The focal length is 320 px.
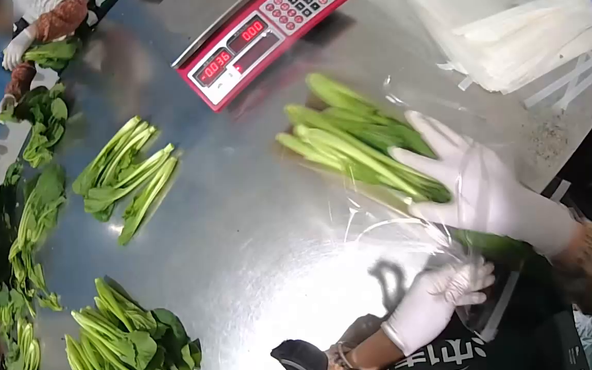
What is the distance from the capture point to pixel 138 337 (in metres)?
0.452

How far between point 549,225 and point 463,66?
10.19 inches

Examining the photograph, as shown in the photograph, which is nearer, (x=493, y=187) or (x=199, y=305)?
(x=493, y=187)

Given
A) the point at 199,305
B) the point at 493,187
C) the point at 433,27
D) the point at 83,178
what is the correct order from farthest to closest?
the point at 83,178 > the point at 199,305 > the point at 433,27 > the point at 493,187

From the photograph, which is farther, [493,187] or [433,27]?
[433,27]

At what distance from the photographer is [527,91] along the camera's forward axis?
34.2 cm

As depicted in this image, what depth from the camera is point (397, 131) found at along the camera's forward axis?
1.087 feet

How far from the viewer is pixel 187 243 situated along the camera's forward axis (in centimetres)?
51.1

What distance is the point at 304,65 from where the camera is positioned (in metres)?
0.474

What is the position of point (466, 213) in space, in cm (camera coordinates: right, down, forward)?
(15.9, 2.5, 26.3)

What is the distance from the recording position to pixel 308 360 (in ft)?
0.681

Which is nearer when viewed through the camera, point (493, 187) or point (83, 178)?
point (493, 187)

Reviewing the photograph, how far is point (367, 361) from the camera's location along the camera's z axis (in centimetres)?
27.6

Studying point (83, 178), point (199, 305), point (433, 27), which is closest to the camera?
point (433, 27)

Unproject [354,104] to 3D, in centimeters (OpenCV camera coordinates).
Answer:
(7.1, -10.1, 38.0)

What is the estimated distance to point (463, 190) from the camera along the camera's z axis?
0.861 feet

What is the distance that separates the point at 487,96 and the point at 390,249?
0.251 metres

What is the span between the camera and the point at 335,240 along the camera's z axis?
409 mm

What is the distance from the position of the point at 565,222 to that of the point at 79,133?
46.16 inches

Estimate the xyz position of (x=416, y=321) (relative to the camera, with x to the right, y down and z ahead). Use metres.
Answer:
(0.115, 0.130, 0.267)

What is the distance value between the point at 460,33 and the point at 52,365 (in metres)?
1.392

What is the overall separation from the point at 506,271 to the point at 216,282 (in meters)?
0.417

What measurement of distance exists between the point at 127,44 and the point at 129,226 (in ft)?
2.557
